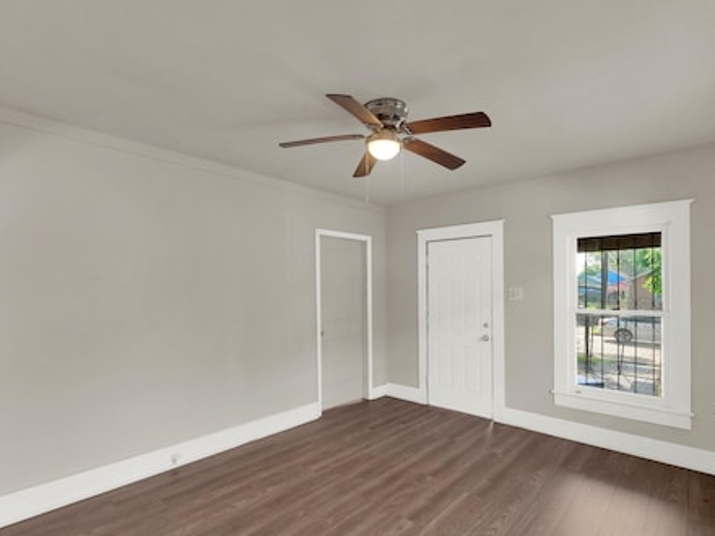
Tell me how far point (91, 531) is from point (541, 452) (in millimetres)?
3325

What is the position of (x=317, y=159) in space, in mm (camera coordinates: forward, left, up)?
(3352, 332, 894)

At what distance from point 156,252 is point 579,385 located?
3.87 metres

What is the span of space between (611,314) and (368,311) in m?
2.60

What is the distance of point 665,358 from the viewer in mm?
3141

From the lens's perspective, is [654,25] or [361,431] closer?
[654,25]

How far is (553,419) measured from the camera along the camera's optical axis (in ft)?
12.0

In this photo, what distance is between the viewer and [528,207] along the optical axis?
154 inches

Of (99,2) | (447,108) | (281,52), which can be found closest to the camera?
(99,2)

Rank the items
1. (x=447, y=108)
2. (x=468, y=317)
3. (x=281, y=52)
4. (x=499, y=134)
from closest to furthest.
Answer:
(x=281, y=52)
(x=447, y=108)
(x=499, y=134)
(x=468, y=317)

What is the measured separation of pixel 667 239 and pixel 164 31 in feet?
12.2

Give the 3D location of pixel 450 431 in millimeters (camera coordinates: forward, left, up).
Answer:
(3775, -932, -1637)

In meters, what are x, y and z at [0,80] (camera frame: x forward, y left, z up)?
(2.14, 1.87, 0.98)

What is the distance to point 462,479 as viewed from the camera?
9.17 ft

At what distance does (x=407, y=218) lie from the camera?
4979mm

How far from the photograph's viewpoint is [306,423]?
402cm

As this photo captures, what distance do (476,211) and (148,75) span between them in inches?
129

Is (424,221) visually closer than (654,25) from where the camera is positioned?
No

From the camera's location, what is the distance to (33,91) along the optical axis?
7.37 feet

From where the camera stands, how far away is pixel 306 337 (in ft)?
13.6

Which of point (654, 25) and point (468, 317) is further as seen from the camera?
point (468, 317)

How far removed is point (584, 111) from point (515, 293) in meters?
1.95

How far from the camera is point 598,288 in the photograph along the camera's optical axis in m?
3.53
